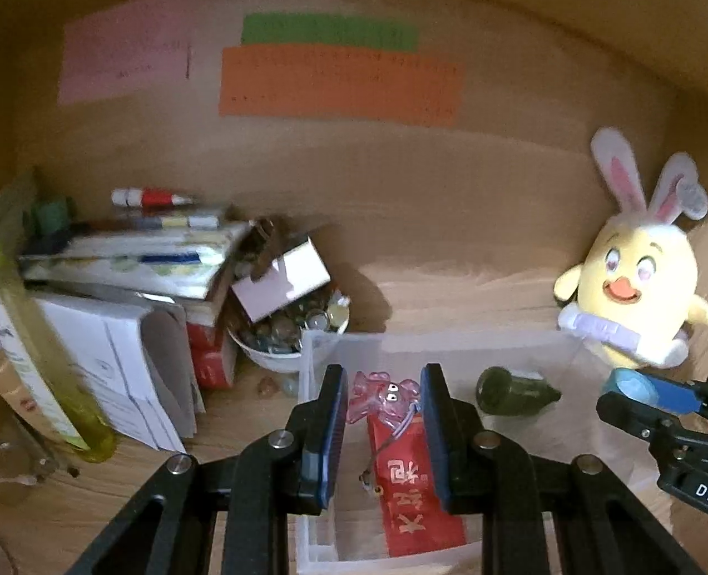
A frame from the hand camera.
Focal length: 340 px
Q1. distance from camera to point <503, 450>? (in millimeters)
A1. Roughly 67 millimetres.

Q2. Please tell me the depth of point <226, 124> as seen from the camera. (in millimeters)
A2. Around 252 millimetres.

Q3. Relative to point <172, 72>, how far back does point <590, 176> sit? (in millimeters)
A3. Point <590, 176> is farther by 97 millimetres.

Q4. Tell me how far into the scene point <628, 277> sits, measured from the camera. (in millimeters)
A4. Somewhere near 271 millimetres.

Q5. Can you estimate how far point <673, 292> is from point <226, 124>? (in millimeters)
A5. ~458 millimetres

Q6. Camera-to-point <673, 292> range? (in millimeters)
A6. Looks like 235 millimetres.

